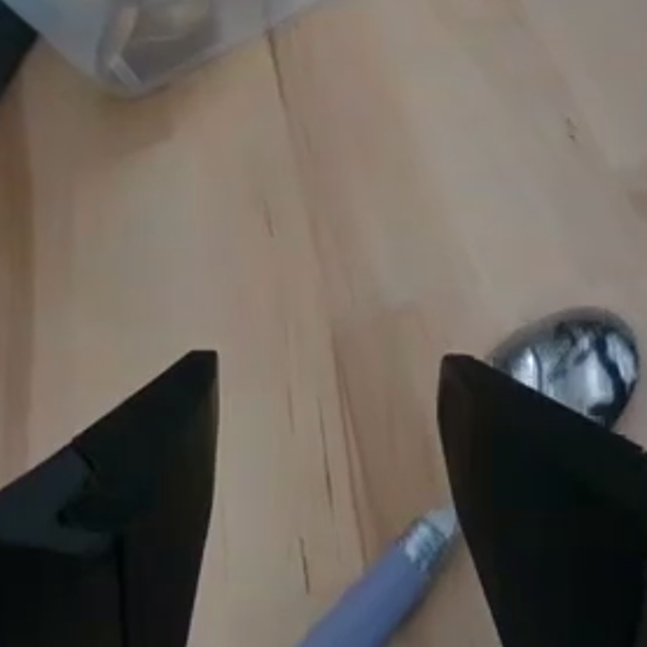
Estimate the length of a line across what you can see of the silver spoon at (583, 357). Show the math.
Real span ≈ 2.8 cm
Edges: (527, 329), (635, 383)
Apparent span = √((635 - 527)² + (383 - 329)²) = 121 px
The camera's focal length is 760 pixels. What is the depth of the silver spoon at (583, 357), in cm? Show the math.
Depth = focal length × real span / apparent span = 760 × 2.8 / 121 = 17.6 cm
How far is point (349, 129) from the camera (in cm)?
26.0
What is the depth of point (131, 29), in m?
0.288
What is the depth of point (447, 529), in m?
0.182
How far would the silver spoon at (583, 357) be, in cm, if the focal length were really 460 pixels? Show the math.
Depth = focal length × real span / apparent span = 460 × 2.8 / 121 = 10.6 cm
